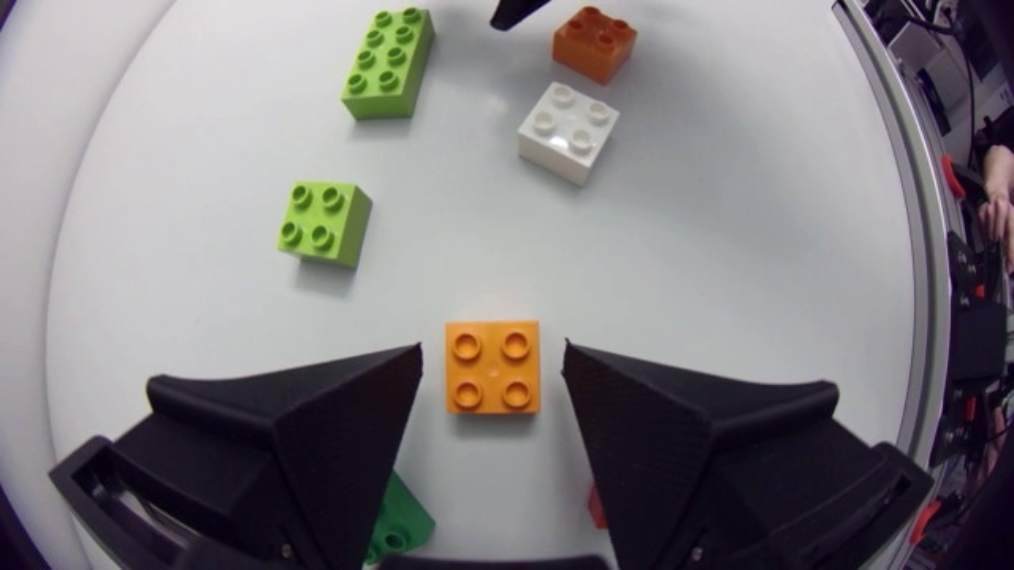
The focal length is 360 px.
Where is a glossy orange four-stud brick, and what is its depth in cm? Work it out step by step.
Pixel: (491, 368)
Edge pixels: (446, 367), (539, 367)
Apparent span = 539 - 446 = 93 px
True span ~ 3.1 cm
Distance = focal length * true span / apparent span = 360 * 3.1 / 93 = 12.0 cm
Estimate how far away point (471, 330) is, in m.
0.116
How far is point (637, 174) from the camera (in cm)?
14.5
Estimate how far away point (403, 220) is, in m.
0.149
